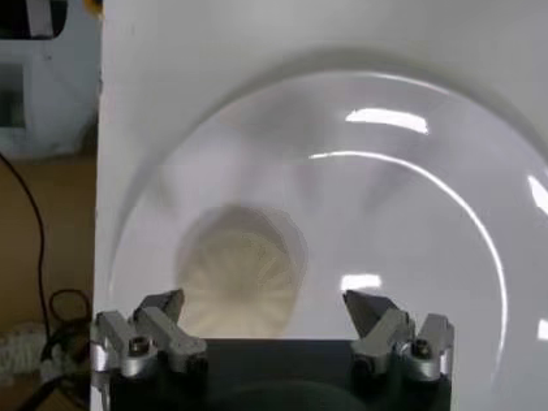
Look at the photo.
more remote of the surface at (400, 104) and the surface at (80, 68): The surface at (80, 68).
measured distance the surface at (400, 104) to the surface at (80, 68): 69.5 cm.
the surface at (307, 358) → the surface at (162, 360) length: 5.3 cm.
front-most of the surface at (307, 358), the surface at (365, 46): The surface at (307, 358).
